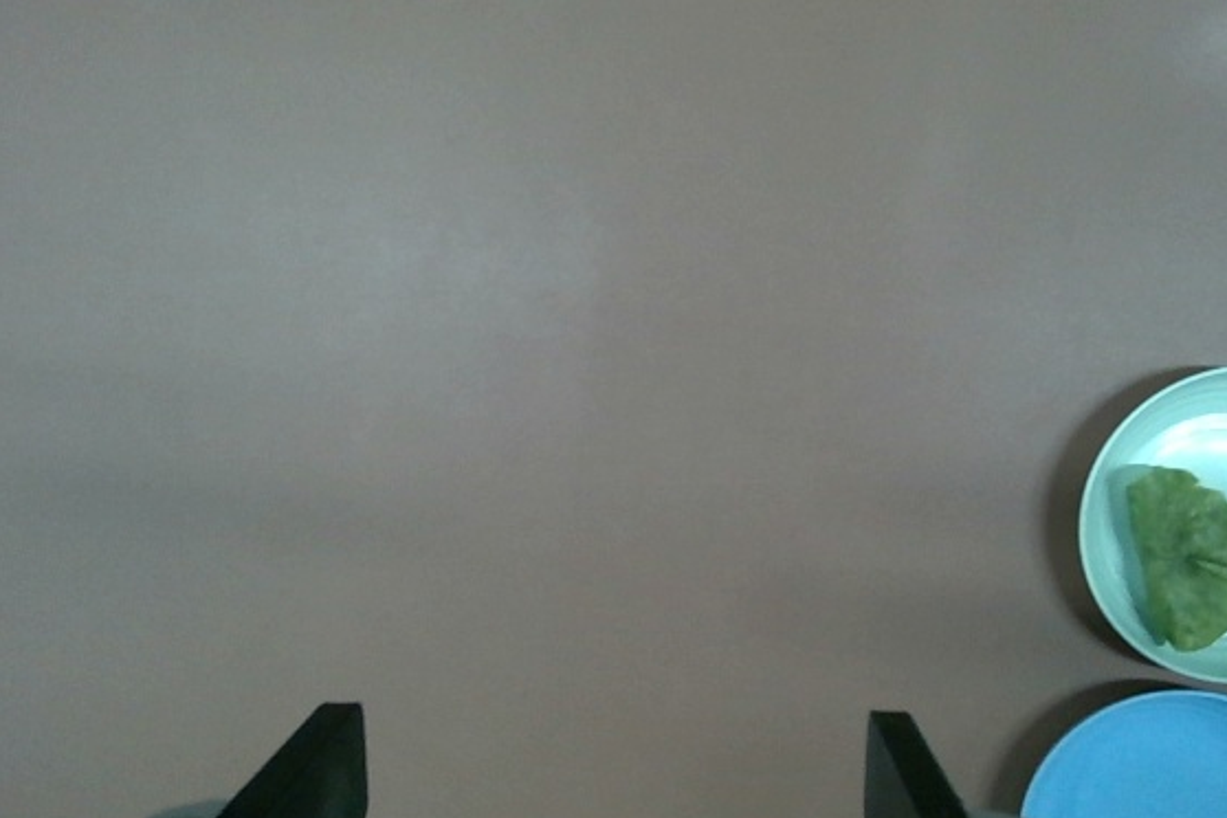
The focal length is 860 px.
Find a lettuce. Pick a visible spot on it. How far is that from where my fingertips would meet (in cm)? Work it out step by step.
Where the fingertips would meet: pixel (617, 751), depth ≈ 16.4 cm
Lettuce: pixel (1203, 542), depth ≈ 52.1 cm
Ahead = object depth - fingertip depth = 52.1 - 16.4 = 35.7 cm
Right of the fingertips ≈ 33.9 cm
Down from the fingertips ≈ 0.7 cm
Straight-line distance = √(ahead² + right² + down²) = √(35.7² + 33.9² + 0.7²) = 49.2 cm
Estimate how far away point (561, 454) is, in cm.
56.0
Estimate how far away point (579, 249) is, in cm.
55.0
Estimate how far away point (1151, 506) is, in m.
0.53
